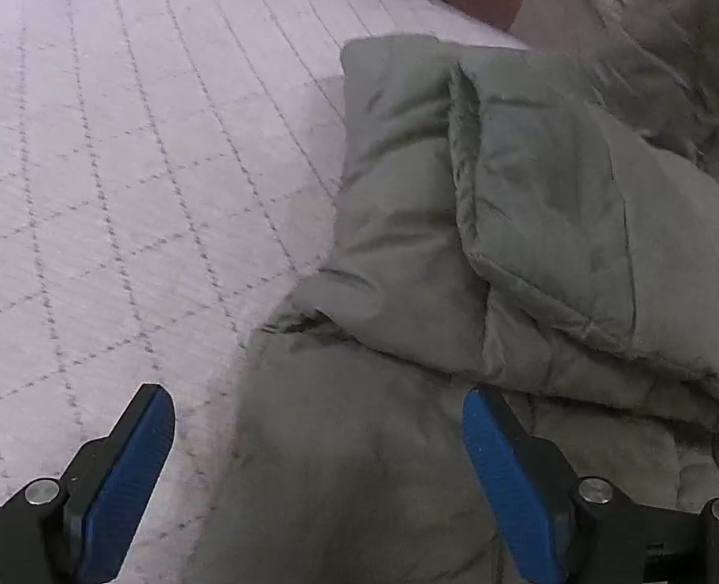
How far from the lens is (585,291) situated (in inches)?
6.21

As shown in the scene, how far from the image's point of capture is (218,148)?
0.231m

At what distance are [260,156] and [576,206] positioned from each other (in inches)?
6.00

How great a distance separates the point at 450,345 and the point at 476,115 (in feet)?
0.300

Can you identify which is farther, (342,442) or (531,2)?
(531,2)

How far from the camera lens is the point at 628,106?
29.3 cm

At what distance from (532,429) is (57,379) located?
18.1 cm

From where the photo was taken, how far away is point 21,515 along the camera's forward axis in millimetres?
61

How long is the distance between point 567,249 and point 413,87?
104 millimetres

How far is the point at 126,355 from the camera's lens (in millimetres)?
170

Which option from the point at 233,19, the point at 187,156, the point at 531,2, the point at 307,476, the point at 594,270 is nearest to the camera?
the point at 307,476

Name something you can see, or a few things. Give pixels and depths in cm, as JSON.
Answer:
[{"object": "grey padded jacket", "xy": [601, 288], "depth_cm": 16.0}, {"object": "pink quilted bed", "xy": [4, 168], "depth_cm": 18.8}]

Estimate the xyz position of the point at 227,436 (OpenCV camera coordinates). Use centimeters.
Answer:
(-4.7, 5.4, 17.0)

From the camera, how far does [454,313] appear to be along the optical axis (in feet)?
0.541

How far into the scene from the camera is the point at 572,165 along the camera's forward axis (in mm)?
175

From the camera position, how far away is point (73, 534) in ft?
0.203

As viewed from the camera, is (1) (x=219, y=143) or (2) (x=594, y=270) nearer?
(2) (x=594, y=270)

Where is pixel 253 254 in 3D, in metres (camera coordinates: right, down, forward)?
(-0.046, -0.016, 0.209)
